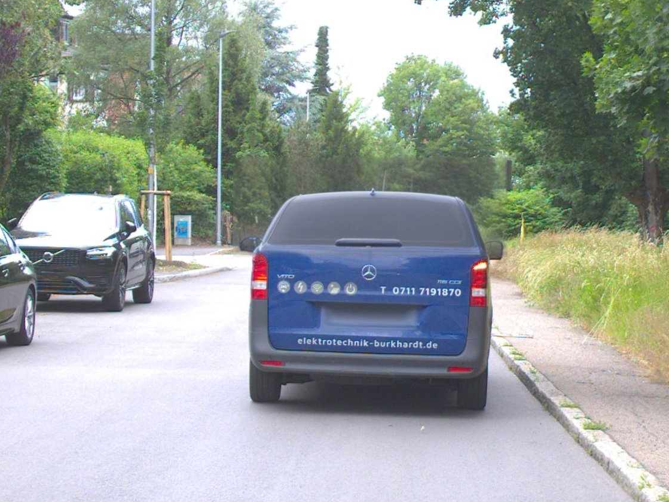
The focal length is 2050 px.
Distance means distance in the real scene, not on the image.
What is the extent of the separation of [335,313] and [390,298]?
0.41 m

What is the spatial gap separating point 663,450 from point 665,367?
277 inches

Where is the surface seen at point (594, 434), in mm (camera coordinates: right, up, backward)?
(1774, -1244, -13952)

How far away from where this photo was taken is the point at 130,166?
218 feet

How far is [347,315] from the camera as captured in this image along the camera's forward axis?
48.0ft

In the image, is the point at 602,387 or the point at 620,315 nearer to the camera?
the point at 602,387

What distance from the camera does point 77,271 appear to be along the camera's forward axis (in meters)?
29.6

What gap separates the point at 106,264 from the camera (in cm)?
2981

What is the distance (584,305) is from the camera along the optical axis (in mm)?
30075

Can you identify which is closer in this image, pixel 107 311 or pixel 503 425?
pixel 503 425

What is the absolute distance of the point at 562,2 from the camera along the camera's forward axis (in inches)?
2053

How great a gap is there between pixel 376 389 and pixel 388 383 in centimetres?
15

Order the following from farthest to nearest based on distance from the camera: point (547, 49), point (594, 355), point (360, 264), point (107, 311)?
point (547, 49), point (107, 311), point (594, 355), point (360, 264)

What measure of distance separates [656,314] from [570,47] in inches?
1367

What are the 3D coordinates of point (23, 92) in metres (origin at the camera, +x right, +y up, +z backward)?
(-8.25, 4.18, -54.58)

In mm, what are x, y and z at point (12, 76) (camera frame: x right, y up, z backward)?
(-7132, 3836, -45522)

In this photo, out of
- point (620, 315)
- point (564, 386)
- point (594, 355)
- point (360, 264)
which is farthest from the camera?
point (620, 315)

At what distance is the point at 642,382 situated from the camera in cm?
1861

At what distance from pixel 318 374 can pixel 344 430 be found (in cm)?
55

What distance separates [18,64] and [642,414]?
32.1 m

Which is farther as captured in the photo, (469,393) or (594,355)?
(594,355)

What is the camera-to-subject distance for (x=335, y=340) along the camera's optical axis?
14.8 metres

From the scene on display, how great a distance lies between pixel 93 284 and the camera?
98.1 feet
